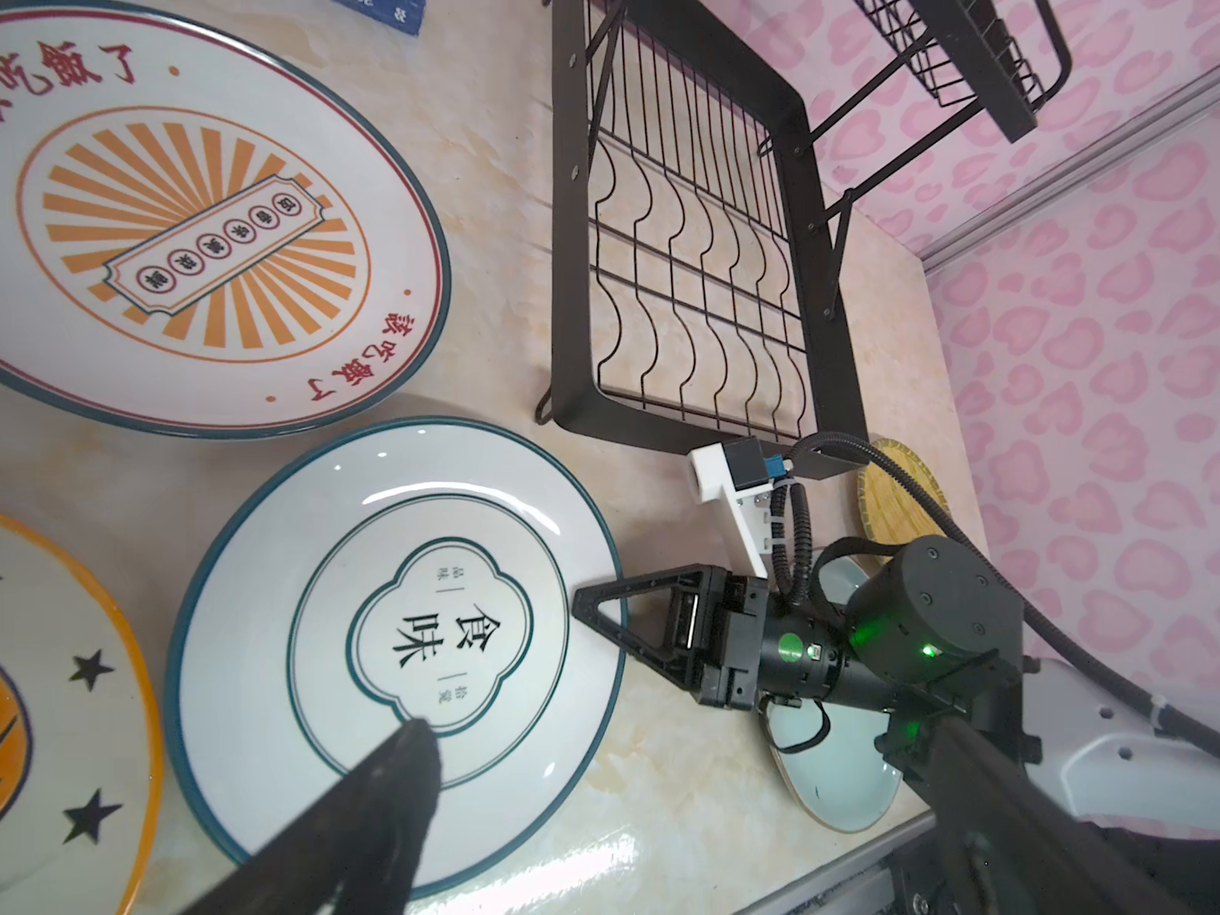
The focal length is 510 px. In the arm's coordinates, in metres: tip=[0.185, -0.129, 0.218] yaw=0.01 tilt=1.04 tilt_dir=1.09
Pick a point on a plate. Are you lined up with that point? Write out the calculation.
Plate: at (394, 649)
Going straight down, the gripper lands at: (396, 718)
Gap right in the picture ≈ -0.007 m
Gap up in the picture ≈ 0.029 m
Picture right, in the arm's axes = (cos(yaw), sin(yaw)) = (cos(0.01), sin(0.01)) = (1.000, 0.010)
Picture up, in the arm's axes = (-sin(yaw), cos(yaw)) = (-0.010, 1.000)
Move = gap right * picture right + gap up * picture up = -0.007 * (1.000, 0.010) + 0.029 * (-0.010, 1.000) = (-0.007, 0.029) m
Target = tip + move = (0.185, -0.129) + (-0.007, 0.029) = (0.178, -0.100) m
Distance to move = sqrt((-0.007)^2 + 0.029^2) = 0.030 m
Lined up (within 0.02 m)? 0.030 >= 0.02, so no
